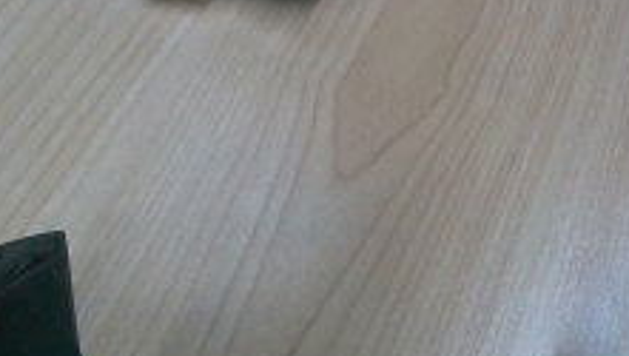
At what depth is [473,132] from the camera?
0.134 meters

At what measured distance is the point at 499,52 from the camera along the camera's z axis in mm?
147

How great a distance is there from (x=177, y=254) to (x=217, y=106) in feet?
0.123

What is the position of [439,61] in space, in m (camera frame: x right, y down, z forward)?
(0.029, -0.027, 0.146)

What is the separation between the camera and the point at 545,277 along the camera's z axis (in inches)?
4.47

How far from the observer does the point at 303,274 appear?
115mm

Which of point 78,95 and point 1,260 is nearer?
point 1,260

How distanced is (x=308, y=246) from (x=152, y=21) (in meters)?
0.075

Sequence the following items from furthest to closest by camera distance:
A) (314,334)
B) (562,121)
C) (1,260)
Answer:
(562,121) → (314,334) → (1,260)

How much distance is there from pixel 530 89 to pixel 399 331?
66mm

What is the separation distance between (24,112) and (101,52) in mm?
23

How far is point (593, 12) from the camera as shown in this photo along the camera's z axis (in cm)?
15.5

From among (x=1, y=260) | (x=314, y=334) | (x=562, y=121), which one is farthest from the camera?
(x=562, y=121)

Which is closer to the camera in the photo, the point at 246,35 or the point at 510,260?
the point at 510,260

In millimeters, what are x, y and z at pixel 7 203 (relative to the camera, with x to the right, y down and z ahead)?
(-63, 5, 126)

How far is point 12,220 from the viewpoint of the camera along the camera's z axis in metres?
0.123

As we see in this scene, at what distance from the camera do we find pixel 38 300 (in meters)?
0.078

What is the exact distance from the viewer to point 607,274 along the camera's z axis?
11.4cm

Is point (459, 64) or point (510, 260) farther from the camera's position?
point (459, 64)

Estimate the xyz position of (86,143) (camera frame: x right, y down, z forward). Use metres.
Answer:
(-0.049, -0.007, 0.134)

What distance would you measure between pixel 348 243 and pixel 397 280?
0.47 inches

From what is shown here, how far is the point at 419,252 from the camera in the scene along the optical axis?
0.384 ft
